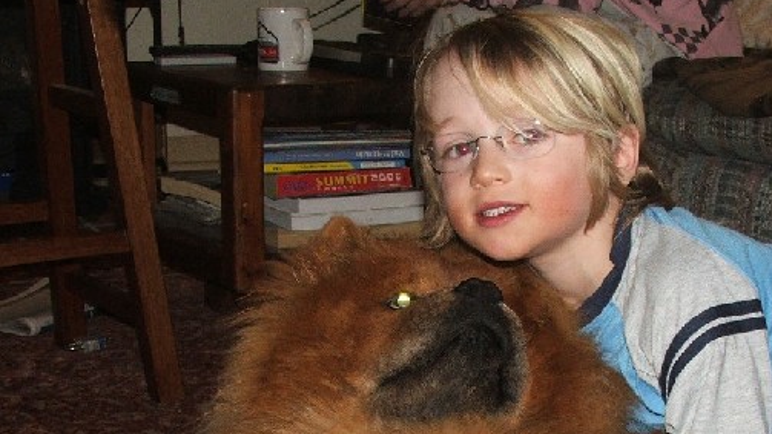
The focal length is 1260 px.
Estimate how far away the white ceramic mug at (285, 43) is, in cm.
365.4
